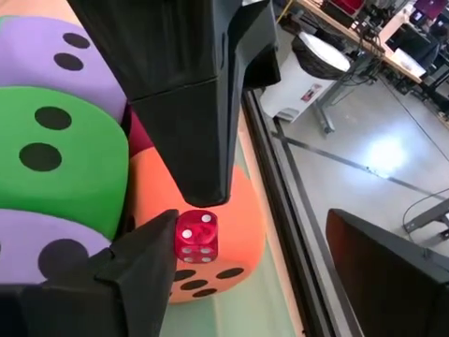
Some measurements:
After a horizontal flip of the picture, which one should I tell a viewer is the leftmost, the tiny red translucent die located at <195, 243> or the purple die located at <44, 55>? the tiny red translucent die
A hand sweeping in sideways from the left side of the frame would come level with which one first, the purple die located at <44, 55> or the orange die located at <228, 225>? the purple die
In a top-to-bottom list of what's in the photo, would the tiny red translucent die located at <195, 243> be placed after the purple die located at <44, 55>? yes
